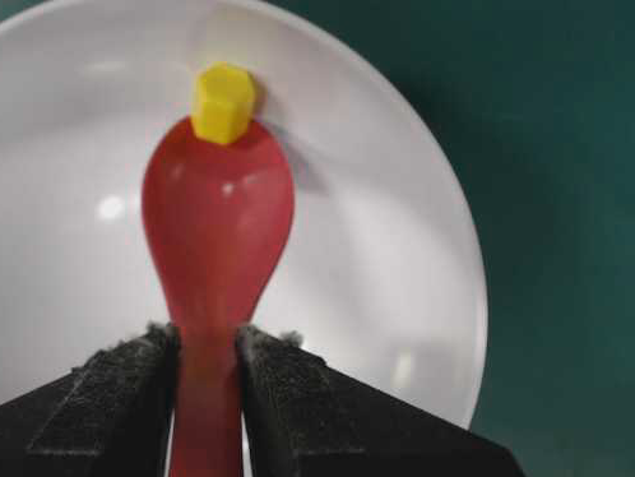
Determine whether the yellow hexagonal prism block is narrower than 0.032 meters.
Answer:
Yes
How far into the scene is the spoon, counting from the camera in metres?
Answer:
Approximately 0.191 meters
Before I go further, how long is the yellow hexagonal prism block in metres?
Answer:
Approximately 0.020 meters
